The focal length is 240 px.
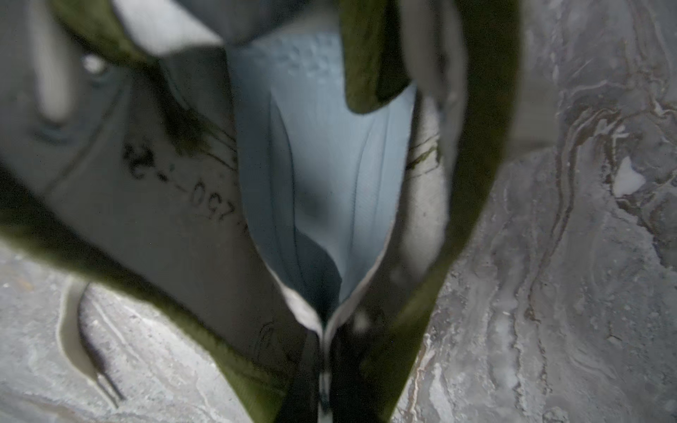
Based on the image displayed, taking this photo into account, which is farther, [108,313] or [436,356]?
[436,356]

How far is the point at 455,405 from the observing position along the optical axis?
0.528 ft

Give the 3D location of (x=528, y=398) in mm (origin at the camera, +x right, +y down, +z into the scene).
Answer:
(140, 125, 166)

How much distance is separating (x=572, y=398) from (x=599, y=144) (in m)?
0.17

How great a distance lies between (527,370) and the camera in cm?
16.1

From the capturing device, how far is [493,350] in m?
0.15

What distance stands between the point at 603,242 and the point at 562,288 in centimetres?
3.5

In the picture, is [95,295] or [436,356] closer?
[95,295]

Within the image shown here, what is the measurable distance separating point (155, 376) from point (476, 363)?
0.20 m

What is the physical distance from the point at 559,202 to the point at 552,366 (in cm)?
10.9

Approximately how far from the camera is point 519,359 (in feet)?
0.52

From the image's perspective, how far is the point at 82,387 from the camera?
134mm

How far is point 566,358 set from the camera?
0.16 meters

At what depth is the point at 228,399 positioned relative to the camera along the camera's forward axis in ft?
0.47

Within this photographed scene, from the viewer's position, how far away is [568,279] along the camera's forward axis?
14.9cm

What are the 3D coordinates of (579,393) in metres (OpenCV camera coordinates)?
(0.181, 0.125, 0.170)

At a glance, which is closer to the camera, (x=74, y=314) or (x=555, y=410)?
(x=74, y=314)

